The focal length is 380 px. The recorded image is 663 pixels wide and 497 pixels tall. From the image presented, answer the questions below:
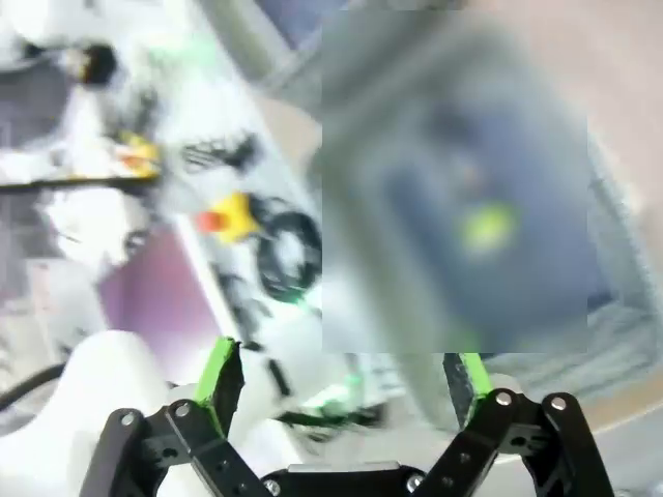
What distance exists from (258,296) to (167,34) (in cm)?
64.1

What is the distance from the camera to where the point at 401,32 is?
0.955 ft

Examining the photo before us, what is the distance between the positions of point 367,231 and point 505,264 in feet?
0.466

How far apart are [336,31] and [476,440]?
29.0cm

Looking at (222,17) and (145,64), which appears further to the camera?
(145,64)

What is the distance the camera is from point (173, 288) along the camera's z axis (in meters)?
0.757

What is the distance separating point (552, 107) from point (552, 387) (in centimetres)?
22.8

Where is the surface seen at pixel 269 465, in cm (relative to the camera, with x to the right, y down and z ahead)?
(-12.6, 42.8, 68.1)

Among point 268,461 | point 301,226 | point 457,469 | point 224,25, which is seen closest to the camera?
point 457,469

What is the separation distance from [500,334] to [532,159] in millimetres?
162

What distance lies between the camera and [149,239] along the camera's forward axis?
778 mm

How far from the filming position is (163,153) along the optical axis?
855mm

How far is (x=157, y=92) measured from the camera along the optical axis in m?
0.807

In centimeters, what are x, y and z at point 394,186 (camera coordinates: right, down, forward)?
(6.3, -6.9, 37.0)

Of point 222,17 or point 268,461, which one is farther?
point 268,461

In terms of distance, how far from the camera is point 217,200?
0.759 meters

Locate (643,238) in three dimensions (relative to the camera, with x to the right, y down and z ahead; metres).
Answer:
(0.264, -0.014, 0.241)

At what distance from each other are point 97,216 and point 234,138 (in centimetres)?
53.5

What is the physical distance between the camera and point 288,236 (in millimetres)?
638

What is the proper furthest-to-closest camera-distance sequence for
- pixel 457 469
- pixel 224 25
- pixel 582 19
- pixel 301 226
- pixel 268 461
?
pixel 268 461, pixel 301 226, pixel 224 25, pixel 582 19, pixel 457 469

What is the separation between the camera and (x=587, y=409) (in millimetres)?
281

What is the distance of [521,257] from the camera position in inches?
12.03

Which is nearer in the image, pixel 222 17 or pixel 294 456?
pixel 222 17
